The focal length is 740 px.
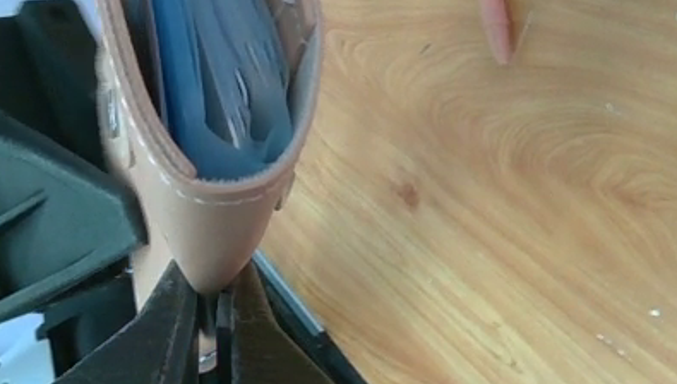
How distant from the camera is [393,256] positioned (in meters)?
0.404

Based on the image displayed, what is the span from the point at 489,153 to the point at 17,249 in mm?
215

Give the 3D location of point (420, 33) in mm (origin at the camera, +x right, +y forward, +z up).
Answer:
(40, 380, 80)

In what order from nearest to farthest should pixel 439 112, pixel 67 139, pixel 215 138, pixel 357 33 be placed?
1. pixel 215 138
2. pixel 67 139
3. pixel 439 112
4. pixel 357 33

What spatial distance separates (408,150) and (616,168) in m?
0.125

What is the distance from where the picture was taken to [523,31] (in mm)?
323

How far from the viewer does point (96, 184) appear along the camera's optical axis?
6.72 inches

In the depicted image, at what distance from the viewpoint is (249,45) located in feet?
0.376

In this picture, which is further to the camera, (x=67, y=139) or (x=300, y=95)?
(x=67, y=139)

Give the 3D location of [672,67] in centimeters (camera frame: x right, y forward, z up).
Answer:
(11.3, 26.7, 4.3)

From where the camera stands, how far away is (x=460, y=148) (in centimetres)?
35.8

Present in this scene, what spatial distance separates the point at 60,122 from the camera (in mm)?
224

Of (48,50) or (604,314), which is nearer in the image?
(48,50)

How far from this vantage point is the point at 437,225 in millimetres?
372

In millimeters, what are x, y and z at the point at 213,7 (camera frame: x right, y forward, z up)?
(-20, 113, 29)

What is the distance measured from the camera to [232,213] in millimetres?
113

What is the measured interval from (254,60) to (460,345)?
10.77 inches

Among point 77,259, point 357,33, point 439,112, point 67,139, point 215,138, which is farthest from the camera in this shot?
point 357,33

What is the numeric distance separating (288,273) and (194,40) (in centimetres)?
40.1

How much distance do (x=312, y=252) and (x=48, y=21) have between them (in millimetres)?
267

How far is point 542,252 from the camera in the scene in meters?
0.319
